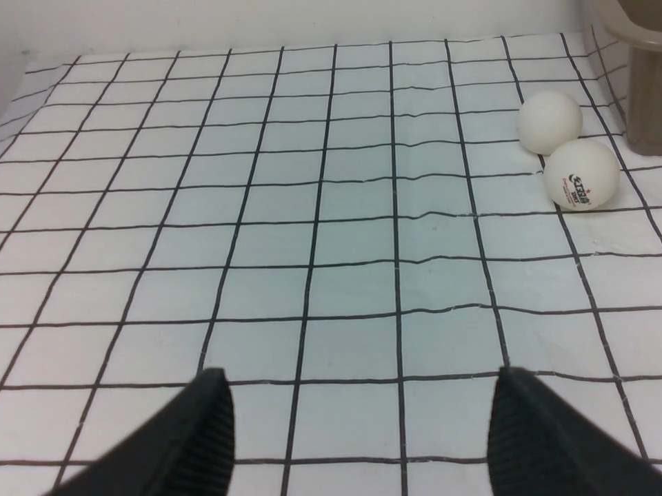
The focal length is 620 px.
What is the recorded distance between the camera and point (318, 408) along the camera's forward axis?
0.855 feet

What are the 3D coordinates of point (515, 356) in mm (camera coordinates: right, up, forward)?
(81, -48, 272)

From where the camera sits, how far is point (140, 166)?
0.406 m

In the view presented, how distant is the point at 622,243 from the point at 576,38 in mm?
240

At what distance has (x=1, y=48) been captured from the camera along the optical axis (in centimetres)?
52.6

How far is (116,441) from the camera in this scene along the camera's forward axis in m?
0.257

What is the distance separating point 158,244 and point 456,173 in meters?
0.178

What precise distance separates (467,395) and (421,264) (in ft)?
0.266

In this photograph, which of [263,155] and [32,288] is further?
[263,155]

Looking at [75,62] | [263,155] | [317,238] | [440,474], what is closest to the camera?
[440,474]

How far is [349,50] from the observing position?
19.89 inches

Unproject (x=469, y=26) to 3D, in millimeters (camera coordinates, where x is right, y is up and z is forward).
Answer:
(112, 178, 502)

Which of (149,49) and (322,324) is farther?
(149,49)

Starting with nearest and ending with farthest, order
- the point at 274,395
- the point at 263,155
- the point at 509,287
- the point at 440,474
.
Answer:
the point at 440,474
the point at 274,395
the point at 509,287
the point at 263,155

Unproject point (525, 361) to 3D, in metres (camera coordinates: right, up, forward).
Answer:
(0.085, -0.050, 0.269)

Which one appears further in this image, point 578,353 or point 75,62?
point 75,62

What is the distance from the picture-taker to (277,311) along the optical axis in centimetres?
30.3

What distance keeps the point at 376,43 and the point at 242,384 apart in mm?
340

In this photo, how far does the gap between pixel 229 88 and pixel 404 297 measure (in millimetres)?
250

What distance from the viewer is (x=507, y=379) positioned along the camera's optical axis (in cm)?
10.6

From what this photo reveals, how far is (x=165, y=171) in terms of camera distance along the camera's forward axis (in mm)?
399

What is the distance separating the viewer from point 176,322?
0.302 meters

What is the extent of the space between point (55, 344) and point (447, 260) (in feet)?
0.640
